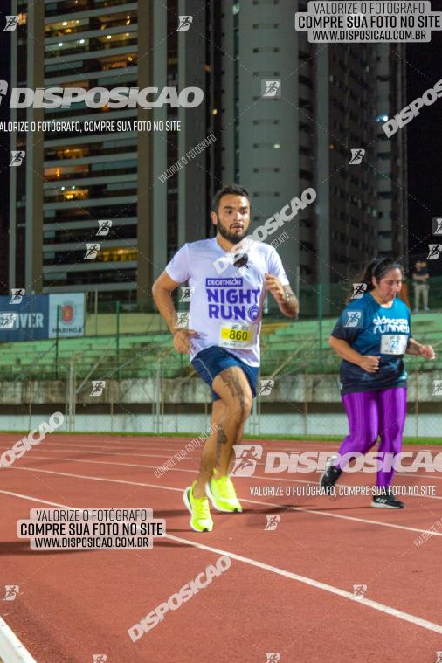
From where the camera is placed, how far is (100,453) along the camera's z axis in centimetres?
1720

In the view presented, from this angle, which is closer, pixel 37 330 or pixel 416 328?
pixel 416 328

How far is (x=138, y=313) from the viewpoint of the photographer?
117ft

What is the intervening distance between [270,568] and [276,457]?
10.3 meters

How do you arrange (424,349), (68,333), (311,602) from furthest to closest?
(68,333)
(424,349)
(311,602)

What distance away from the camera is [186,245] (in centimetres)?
644

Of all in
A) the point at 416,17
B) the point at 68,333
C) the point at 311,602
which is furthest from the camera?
the point at 416,17

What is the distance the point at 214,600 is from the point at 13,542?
247 cm

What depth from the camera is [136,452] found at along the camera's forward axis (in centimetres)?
1743

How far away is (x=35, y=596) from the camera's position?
4.83 meters

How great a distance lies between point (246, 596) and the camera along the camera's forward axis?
469 centimetres

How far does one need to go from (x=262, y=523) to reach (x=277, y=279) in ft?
7.46

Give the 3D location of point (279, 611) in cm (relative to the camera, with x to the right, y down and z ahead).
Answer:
(27, 129, 434)

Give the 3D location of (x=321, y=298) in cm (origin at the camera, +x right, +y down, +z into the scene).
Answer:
(301, -100, 2859)

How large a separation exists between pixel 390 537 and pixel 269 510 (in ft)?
5.81

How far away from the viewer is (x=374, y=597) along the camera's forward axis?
462cm

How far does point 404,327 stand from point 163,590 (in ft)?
13.4

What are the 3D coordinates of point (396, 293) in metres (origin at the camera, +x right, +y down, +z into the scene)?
(1.52, -0.33, 8.28)

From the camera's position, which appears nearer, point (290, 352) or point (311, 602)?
point (311, 602)

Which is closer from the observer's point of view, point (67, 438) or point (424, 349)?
point (424, 349)

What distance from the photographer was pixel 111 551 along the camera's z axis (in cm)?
615

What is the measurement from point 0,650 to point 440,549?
3.39 metres

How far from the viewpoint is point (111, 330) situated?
3497 centimetres
